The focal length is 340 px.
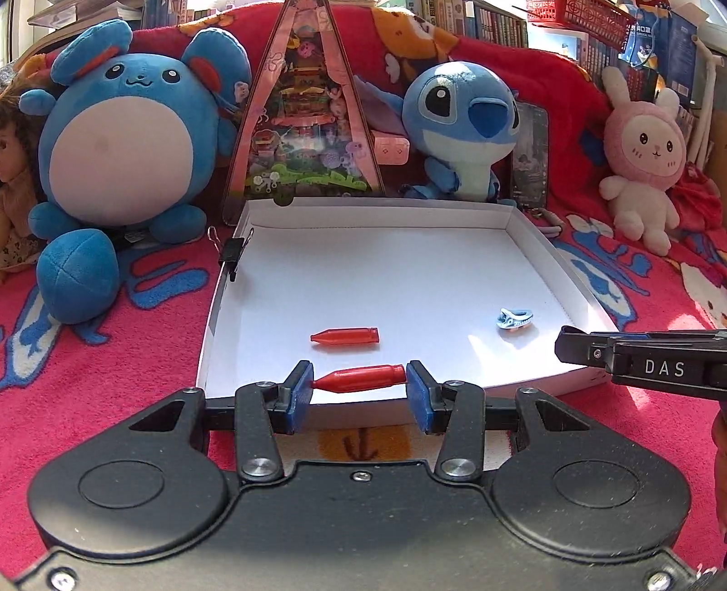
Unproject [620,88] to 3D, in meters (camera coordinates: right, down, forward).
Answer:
(0.451, -0.345, 0.382)

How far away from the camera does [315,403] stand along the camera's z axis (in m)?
0.157

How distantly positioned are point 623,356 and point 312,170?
31.2cm

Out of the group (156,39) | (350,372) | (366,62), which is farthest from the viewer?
(366,62)

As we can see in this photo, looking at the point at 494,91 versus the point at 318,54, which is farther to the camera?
the point at 494,91

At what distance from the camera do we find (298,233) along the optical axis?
330 millimetres

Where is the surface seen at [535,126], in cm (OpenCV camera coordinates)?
(25.8, -23.6, 41.3)

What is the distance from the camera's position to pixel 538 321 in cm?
26.5

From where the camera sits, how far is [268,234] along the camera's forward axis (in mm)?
321

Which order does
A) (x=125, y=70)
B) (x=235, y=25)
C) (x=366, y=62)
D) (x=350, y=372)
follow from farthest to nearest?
(x=366, y=62) → (x=235, y=25) → (x=125, y=70) → (x=350, y=372)

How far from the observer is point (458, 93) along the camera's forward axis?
0.292 meters

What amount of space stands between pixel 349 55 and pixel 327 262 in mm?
262

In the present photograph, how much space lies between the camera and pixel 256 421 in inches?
3.11

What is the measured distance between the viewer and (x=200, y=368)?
0.163 m

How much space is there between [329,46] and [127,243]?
28.2cm

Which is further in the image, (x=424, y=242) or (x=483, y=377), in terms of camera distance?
(x=424, y=242)

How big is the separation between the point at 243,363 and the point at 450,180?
0.280 m

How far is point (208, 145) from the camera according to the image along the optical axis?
285 millimetres

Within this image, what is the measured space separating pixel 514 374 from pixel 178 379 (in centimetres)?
23.1

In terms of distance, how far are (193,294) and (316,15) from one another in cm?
26.2

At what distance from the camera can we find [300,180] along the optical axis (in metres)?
0.333

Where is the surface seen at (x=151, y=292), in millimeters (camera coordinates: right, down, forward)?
(-177, 5, 248)

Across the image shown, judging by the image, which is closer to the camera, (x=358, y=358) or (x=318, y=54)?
(x=358, y=358)
